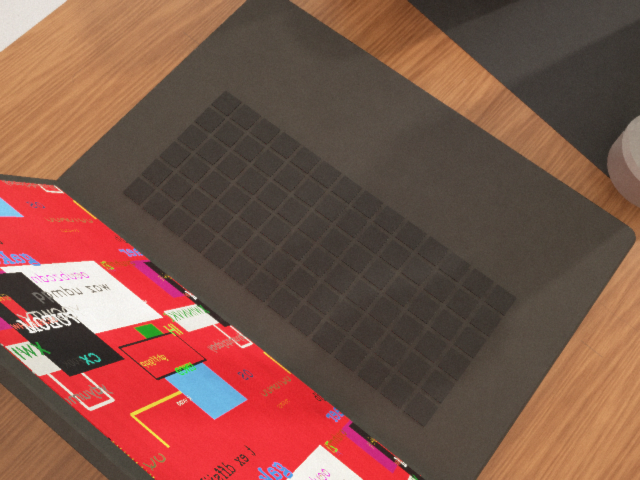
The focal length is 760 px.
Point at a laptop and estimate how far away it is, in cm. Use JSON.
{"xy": [292, 272], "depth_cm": 52.0}
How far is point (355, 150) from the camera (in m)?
0.559
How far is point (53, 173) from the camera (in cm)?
55.4
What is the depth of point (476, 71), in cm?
60.5
